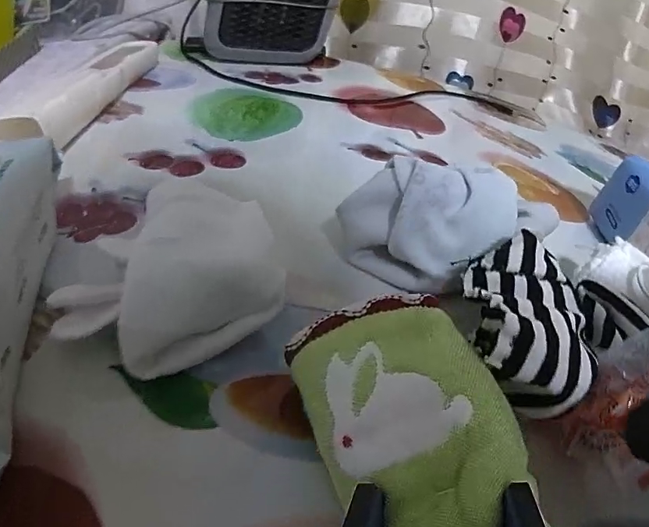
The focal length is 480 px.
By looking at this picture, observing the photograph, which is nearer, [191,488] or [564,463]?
[191,488]

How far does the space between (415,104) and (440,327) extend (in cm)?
33.0

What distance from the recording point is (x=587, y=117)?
61.3cm

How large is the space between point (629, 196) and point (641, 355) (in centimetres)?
17.3

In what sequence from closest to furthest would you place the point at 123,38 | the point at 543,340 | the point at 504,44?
the point at 543,340 → the point at 123,38 → the point at 504,44

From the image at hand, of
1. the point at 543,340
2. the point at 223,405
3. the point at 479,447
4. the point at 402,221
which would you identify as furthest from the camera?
the point at 402,221

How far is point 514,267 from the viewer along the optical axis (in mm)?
167

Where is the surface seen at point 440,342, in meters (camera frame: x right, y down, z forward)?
(0.032, 0.022, 0.131)

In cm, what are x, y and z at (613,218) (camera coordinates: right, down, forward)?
(18.8, -3.8, 27.9)

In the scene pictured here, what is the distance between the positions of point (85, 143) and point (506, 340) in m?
0.28

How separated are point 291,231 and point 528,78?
53.0 cm

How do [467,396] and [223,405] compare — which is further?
[223,405]

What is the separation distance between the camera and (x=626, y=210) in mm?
265

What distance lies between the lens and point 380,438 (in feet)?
0.39

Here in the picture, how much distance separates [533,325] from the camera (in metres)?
0.14

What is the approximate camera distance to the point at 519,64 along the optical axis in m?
0.58

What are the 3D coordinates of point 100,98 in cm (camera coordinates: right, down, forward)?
(-16.1, -12.1, 29.9)

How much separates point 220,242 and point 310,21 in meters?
0.34

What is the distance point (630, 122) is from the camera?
59.8cm

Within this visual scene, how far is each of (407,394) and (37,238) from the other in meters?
0.15

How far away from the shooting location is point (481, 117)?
16.97 inches

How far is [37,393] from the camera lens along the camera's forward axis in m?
0.14

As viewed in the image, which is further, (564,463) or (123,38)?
(123,38)
